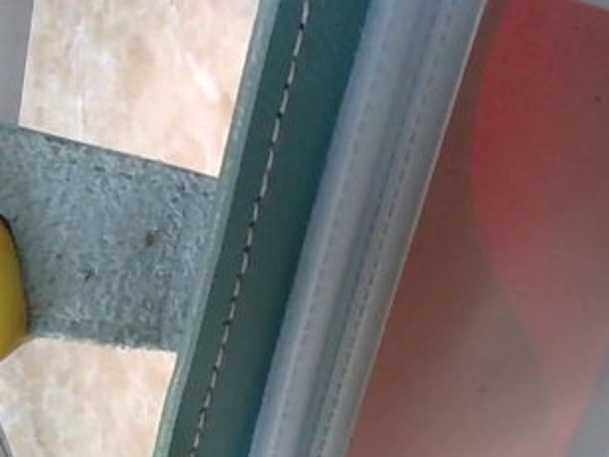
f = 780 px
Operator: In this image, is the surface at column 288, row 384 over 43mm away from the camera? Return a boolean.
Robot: true
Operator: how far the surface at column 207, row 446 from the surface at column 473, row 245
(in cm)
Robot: Approximately 4cm.
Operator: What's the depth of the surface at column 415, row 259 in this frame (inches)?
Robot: Roughly 3in from the viewpoint.
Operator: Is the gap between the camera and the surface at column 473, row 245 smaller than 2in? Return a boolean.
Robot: false
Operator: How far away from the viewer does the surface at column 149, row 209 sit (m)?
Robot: Looks like 0.09m.
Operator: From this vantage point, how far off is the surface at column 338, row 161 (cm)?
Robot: That's 8cm.
